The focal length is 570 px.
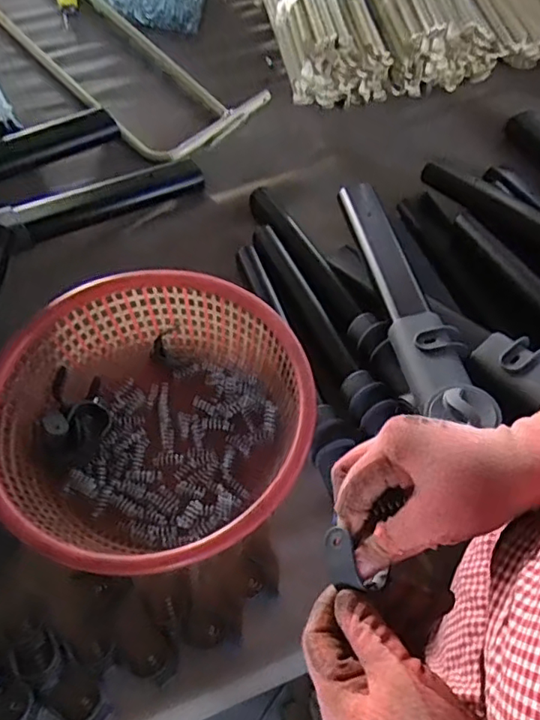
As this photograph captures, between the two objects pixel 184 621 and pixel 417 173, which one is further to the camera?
pixel 417 173

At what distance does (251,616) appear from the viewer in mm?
504

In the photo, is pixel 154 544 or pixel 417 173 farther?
pixel 417 173

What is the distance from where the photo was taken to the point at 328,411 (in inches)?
22.27

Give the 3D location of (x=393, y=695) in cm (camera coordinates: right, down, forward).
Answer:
(6.1, 16.6, 25.6)

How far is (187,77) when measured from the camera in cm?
91.4

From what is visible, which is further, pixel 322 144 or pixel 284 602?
pixel 322 144

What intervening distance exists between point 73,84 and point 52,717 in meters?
0.835

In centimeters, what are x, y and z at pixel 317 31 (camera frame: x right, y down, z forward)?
(6.9, -42.8, 82.1)

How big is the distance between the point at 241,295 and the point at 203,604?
307mm

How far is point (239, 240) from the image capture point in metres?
0.761

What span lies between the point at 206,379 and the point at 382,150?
43.5 cm

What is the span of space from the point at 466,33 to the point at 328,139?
0.237 metres

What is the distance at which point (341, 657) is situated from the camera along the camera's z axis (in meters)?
0.295

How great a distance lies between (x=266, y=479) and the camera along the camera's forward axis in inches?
22.73

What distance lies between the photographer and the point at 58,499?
564mm

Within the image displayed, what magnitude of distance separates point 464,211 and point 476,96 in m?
0.292

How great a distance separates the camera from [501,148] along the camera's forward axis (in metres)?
0.813

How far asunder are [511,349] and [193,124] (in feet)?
1.916

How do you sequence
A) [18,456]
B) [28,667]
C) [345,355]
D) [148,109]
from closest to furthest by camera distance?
[28,667]
[18,456]
[345,355]
[148,109]

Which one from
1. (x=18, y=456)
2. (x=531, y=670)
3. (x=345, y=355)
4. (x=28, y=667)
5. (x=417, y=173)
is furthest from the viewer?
(x=417, y=173)

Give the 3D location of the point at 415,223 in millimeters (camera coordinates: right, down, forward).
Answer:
(187, -169, 734)

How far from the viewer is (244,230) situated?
763 millimetres
